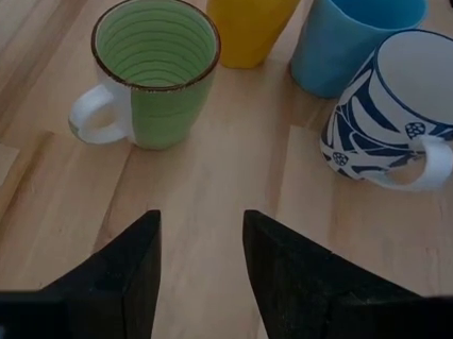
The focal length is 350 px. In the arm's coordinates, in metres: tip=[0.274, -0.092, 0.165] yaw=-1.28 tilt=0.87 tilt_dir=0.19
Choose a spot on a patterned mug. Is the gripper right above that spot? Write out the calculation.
Patterned mug: at (418, 100)
Where the gripper would land: (163, 307)
Offset right in the image ≈ 0.183 m
Offset up in the image ≈ 0.134 m
Image right, in the arm's axes = (cos(yaw), sin(yaw)) = (cos(-1.28), sin(-1.28)) = (0.287, -0.958)
Image up, in the arm's axes = (-sin(yaw), cos(yaw)) = (0.958, 0.287)
Move = offset right · image right + offset up · image up = 0.183 · (0.287, -0.958) + 0.134 · (0.958, 0.287) = (0.181, -0.137) m
Target = tip + move = (0.274, -0.092) + (0.181, -0.137) = (0.455, -0.229) m
Length of the move = √(0.181² + (-0.137)²) = 0.227 m
Lined up (within 0.02 m)? 0.227 ≥ 0.02, so no
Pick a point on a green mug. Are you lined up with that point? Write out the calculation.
Green mug: at (155, 41)
Where the gripper would land: (163, 307)
Offset right in the image ≈ -0.016 m
Offset up in the image ≈ 0.181 m
Image right, in the arm's axes = (cos(yaw), sin(yaw)) = (cos(-1.28), sin(-1.28)) = (0.287, -0.958)
Image up, in the arm's axes = (-sin(yaw), cos(yaw)) = (0.958, 0.287)
Move = offset right · image right + offset up · image up = -0.016 · (0.287, -0.958) + 0.181 · (0.958, 0.287) = (0.169, 0.067) m
Target = tip + move = (0.274, -0.092) + (0.169, 0.067) = (0.443, -0.025) m
Length of the move = √(0.169² + 0.067²) = 0.182 m
Lined up (within 0.02 m)? 0.182 ≥ 0.02, so no
